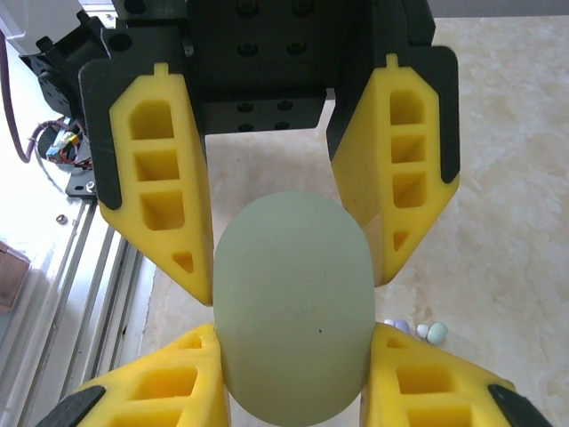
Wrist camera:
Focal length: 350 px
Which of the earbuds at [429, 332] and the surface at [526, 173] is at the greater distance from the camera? The surface at [526, 173]
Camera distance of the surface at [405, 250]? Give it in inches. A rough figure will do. 4 inches
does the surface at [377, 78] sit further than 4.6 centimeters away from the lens Yes
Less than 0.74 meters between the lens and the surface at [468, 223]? Yes
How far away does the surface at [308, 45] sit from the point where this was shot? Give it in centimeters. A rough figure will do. 12 centimeters
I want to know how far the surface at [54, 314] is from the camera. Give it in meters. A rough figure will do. 0.34 meters
